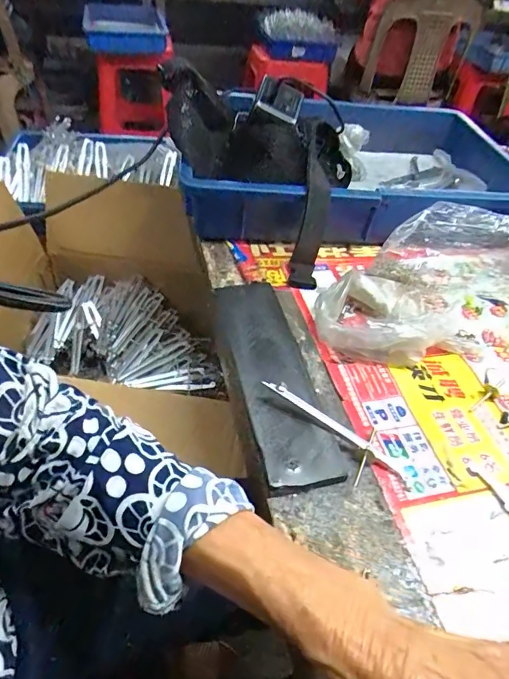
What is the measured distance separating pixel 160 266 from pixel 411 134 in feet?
1.645

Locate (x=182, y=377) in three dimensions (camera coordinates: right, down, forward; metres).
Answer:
(-0.102, 0.054, 0.637)

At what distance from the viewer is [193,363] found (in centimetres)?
66.2

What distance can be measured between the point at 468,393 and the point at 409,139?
59.7 cm

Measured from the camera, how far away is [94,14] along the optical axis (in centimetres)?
230.9

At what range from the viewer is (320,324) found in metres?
0.421

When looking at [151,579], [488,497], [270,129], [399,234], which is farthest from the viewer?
[270,129]

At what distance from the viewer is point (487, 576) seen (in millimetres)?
285

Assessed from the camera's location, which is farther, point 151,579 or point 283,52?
point 283,52

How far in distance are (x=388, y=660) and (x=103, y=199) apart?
81.0 cm

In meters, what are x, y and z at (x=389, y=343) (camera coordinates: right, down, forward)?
(0.117, 0.003, 0.388)

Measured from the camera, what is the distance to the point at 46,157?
2.760 ft

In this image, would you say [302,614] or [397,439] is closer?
[302,614]

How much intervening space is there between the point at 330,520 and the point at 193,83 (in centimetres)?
51.0

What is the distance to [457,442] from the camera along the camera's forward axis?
35.4 cm

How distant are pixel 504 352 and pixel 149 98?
2.419 meters

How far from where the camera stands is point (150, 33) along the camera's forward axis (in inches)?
86.74

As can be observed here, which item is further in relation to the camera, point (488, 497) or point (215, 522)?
point (488, 497)

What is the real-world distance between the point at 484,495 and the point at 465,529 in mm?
34

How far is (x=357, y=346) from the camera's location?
402 mm

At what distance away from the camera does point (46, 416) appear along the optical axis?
9.28 inches

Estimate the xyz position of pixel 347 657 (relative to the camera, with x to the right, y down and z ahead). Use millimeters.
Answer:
(39, 136, 192)

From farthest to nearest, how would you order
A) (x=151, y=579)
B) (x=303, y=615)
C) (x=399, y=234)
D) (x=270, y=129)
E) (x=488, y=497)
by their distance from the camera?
(x=270, y=129), (x=399, y=234), (x=488, y=497), (x=151, y=579), (x=303, y=615)
